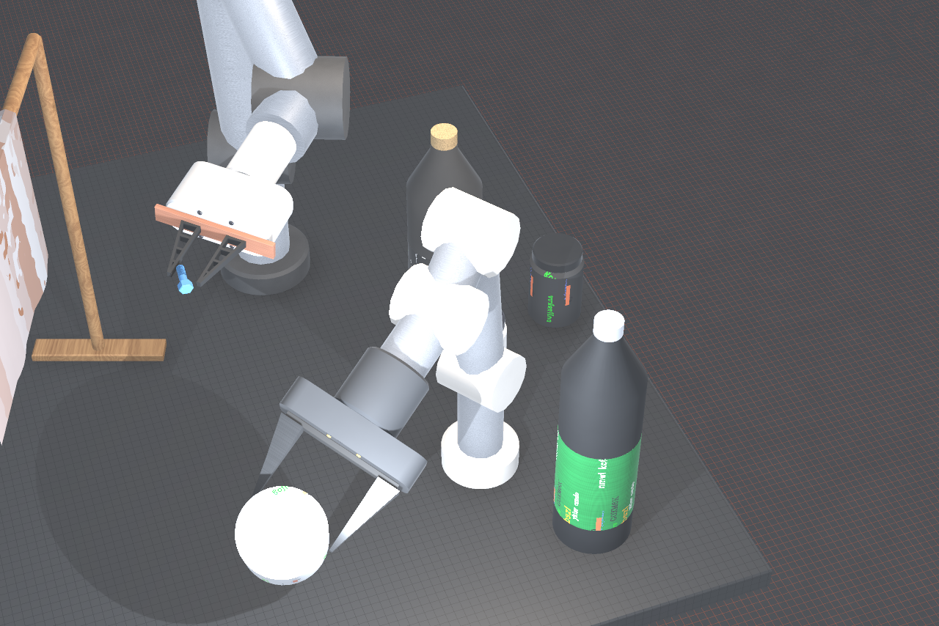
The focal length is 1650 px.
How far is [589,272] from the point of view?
3.366 metres

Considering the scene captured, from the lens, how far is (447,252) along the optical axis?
1.610 m

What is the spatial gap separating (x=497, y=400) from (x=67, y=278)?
669mm

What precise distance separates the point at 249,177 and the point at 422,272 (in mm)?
203

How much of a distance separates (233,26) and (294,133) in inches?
5.30

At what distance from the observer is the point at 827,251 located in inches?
134.51

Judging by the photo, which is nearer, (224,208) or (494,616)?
(224,208)

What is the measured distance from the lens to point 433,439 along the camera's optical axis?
6.308ft

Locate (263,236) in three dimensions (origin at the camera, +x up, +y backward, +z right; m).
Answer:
(0.075, -1.615, -0.202)

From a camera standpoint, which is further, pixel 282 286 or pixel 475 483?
pixel 282 286

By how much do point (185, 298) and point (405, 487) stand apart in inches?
24.95

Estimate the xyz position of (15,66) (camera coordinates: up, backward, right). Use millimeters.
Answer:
(584, -3891, -1073)

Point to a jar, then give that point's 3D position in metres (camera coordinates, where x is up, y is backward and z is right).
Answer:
[282, 535], at (-0.205, -1.513, -0.172)

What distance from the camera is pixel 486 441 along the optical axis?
1836 millimetres

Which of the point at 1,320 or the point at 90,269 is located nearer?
the point at 1,320

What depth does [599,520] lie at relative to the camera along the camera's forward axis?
1761 millimetres

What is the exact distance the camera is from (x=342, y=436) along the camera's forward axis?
1.560 meters

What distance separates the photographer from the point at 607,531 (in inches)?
69.95
